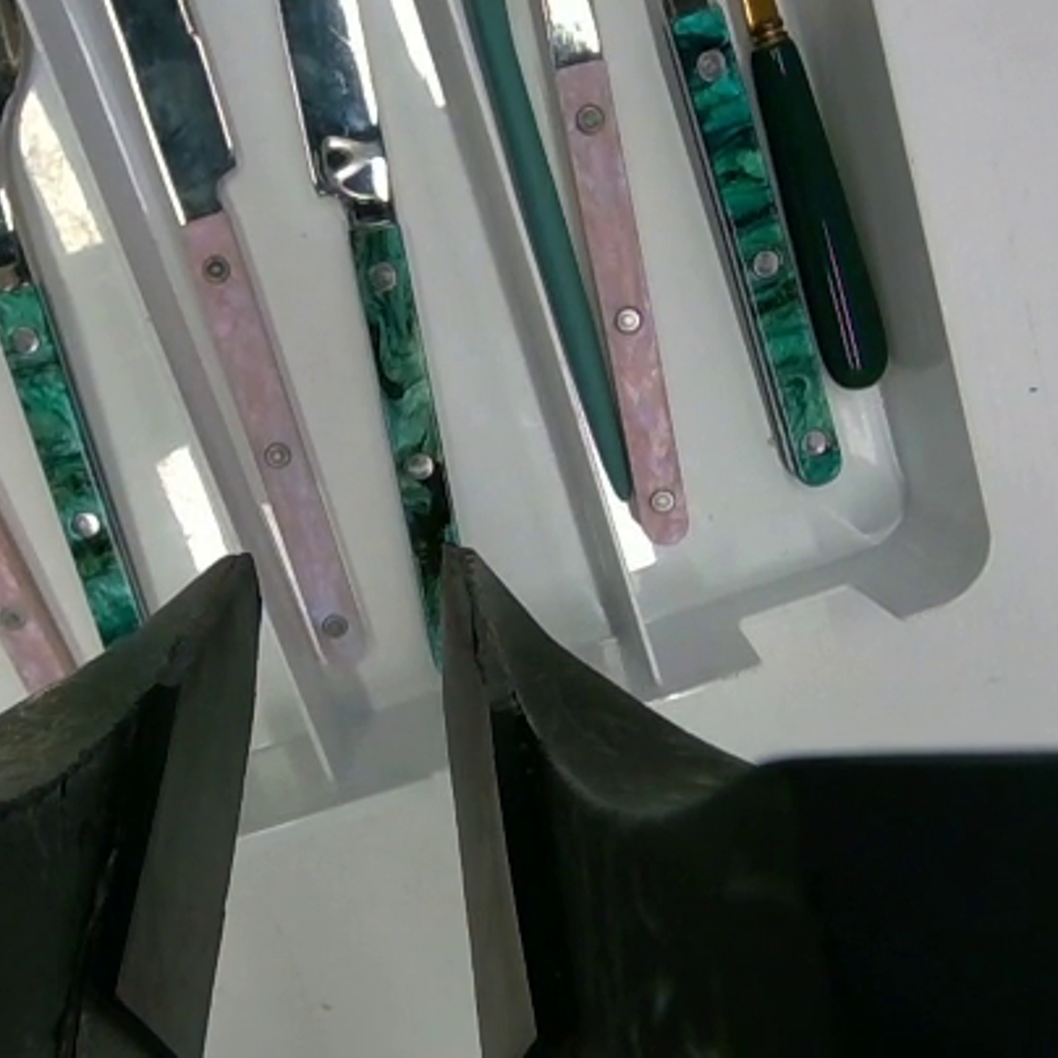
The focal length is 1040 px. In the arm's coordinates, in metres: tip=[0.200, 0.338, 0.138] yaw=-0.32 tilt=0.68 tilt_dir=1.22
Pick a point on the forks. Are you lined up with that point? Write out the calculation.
Forks: at (590, 119)
Going straight down, the gripper lands at: (357, 430)
Offset right in the image ≈ 0.053 m
Offset up in the image ≈ 0.071 m
Image right, in the arm's axes = (cos(yaw), sin(yaw)) = (cos(-0.32), sin(-0.32)) = (0.949, -0.315)
Image up, in the arm's axes = (-sin(yaw), cos(yaw)) = (0.315, 0.949)
Move = offset right × image right + offset up × image up = 0.053 × (0.949, -0.315) + 0.071 × (0.315, 0.949) = (0.073, 0.051) m
Target = tip + move = (0.200, 0.338) + (0.073, 0.051) = (0.273, 0.389) m
Distance to move = √(0.073² + 0.051²) = 0.089 m
Lined up (within 0.02 m)? 0.089 ≥ 0.02, so no
